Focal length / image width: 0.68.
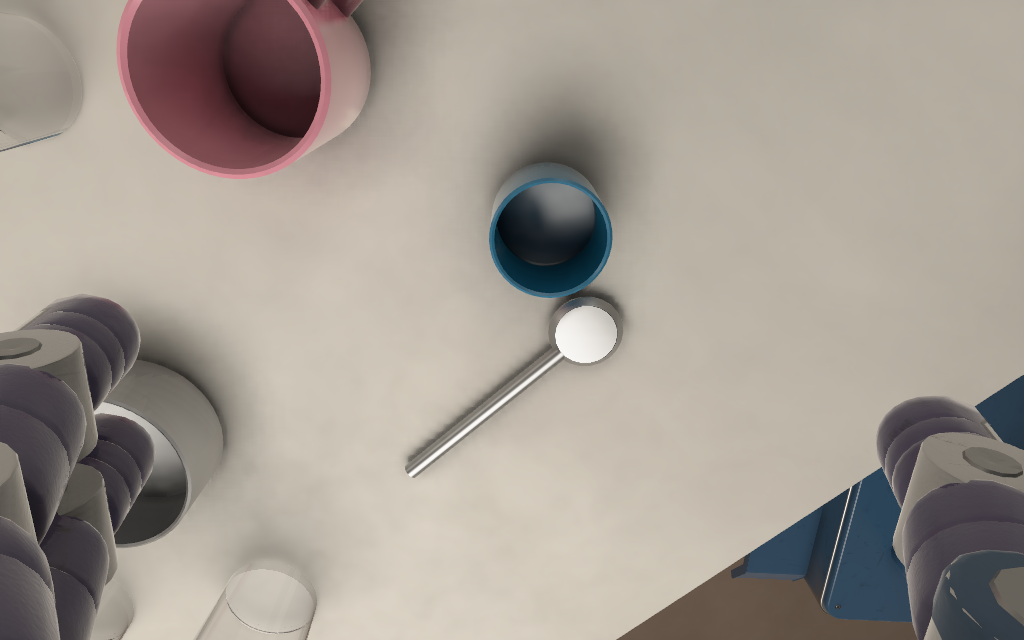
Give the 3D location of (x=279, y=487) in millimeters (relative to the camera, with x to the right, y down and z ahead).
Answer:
(-150, 108, 451)

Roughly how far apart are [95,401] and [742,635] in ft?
5.13

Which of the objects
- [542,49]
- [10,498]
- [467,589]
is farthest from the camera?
[467,589]

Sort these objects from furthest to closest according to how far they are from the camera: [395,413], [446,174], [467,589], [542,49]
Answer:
[467,589]
[395,413]
[446,174]
[542,49]

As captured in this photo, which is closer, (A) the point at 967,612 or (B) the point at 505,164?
(A) the point at 967,612

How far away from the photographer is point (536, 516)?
45.9 cm

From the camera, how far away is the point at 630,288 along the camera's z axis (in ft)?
1.32

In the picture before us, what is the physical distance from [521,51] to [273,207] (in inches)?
6.22

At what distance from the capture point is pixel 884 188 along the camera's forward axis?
1.247ft

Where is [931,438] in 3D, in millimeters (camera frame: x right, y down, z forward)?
(65, 18, 109)

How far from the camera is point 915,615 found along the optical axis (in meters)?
0.09

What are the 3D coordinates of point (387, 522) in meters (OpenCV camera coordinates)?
(-0.082, 0.133, 0.461)

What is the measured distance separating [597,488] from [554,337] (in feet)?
0.37

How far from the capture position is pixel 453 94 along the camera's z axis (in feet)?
1.19

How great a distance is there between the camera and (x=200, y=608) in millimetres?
487

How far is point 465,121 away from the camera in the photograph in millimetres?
368

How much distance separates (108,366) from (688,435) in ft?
1.23

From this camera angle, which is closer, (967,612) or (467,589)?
(967,612)

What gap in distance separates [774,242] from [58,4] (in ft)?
1.29

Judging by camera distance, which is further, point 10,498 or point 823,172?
point 823,172

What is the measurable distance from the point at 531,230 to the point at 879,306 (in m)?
0.21

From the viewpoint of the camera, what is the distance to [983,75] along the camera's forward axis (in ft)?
1.18

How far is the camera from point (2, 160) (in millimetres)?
376
